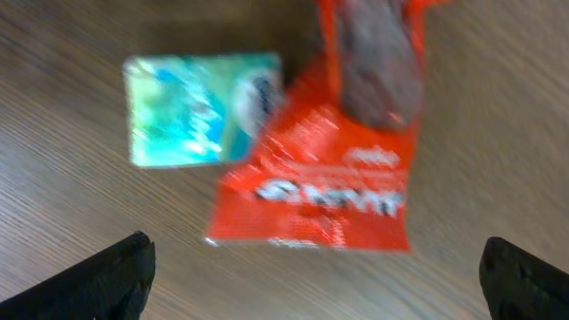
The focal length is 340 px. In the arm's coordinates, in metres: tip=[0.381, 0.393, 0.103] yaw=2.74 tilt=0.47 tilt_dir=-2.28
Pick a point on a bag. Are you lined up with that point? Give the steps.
Bag: pixel (315, 193)
Where the gripper would land: (294, 206)
Gap right in the image ≈ 0.009 m
Gap up in the image ≈ 0.006 m
Image right, in the arm's axes = (cos(yaw), sin(yaw)) = (cos(2.74), sin(2.74)) = (-0.920, 0.391)
Image up, in the arm's axes = (-sin(yaw), cos(yaw)) = (-0.391, -0.920)
Move = gap right * image right + gap up * image up = 0.009 * (-0.920, 0.391) + 0.006 * (-0.391, -0.920) = (-0.011, -0.002) m
New position = tip + move = (0.381, 0.393) + (-0.011, -0.002) = (0.370, 0.391) m
Distance to move = sqrt((-0.011)^2 + (-0.002)^2) = 0.011 m
Lined up (within 0.02 m)? 0.011 < 0.02, so yes
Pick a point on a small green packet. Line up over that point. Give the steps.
Small green packet: pixel (205, 98)
Where the gripper would land: (294, 206)
Gap right in the image ≈ -0.043 m
Gap up in the image ≈ 0.050 m
Image right, in the arm's axes = (cos(yaw), sin(yaw)) = (cos(2.74), sin(2.74)) = (-0.920, 0.391)
Image up, in the arm's axes = (-sin(yaw), cos(yaw)) = (-0.391, -0.920)
Move = gap right * image right + gap up * image up = -0.043 * (-0.920, 0.391) + 0.050 * (-0.391, -0.920) = (0.020, -0.063) m
New position = tip + move = (0.381, 0.393) + (0.020, -0.063) = (0.401, 0.330) m
Distance to move = sqrt(0.020^2 + (-0.063)^2) = 0.066 m
Already lined up (within 0.02 m)? 0.066 >= 0.02, so no
